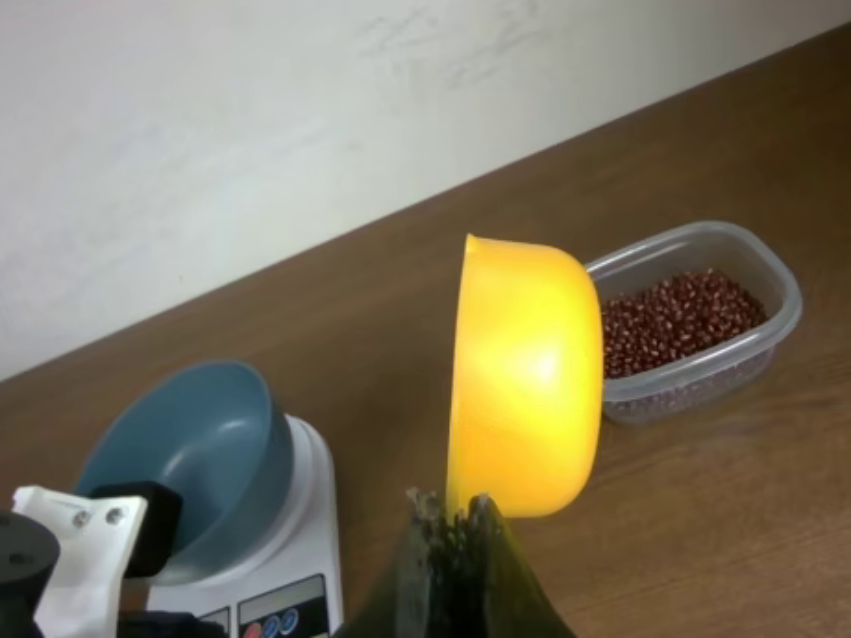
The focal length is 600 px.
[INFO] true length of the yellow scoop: 2 in.
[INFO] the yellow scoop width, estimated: 1 in.
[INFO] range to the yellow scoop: 4 in.
